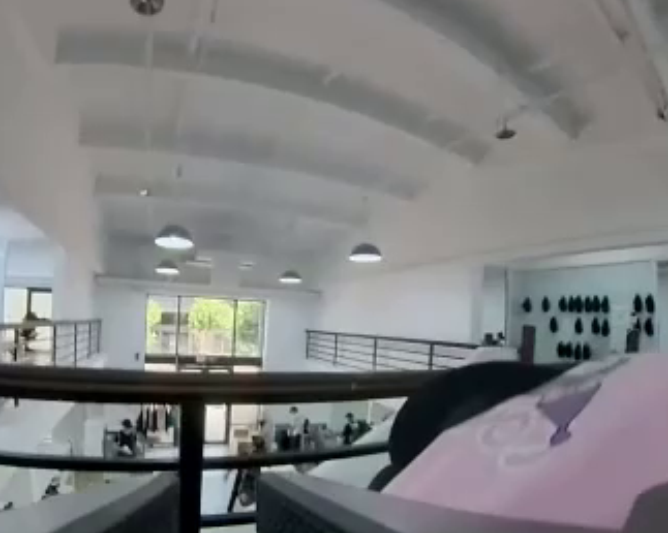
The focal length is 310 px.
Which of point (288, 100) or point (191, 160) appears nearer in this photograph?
point (288, 100)

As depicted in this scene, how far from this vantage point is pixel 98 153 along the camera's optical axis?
394.4 cm

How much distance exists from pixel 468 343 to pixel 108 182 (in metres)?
6.801

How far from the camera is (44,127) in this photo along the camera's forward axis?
7.645ft

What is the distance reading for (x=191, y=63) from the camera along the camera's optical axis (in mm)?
2836

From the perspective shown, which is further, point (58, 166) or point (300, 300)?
point (300, 300)

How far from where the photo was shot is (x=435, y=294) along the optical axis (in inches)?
235.54

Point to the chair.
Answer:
(445, 387)

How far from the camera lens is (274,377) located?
2.564 ft

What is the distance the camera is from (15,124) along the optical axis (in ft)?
5.649

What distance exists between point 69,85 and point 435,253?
6075 millimetres

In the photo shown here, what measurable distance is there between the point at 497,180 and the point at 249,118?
385.3cm

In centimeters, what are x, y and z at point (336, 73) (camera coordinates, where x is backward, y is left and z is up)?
(-345.3, -13.6, 216.4)

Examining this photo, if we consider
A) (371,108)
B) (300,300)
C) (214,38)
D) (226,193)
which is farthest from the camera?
(300,300)

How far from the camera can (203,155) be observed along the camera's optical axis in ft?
14.186

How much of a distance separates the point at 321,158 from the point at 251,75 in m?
2.136

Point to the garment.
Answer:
(592,432)

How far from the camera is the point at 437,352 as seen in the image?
5700 millimetres

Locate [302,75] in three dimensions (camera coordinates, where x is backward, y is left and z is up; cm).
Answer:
(-342.5, 22.6, 216.7)
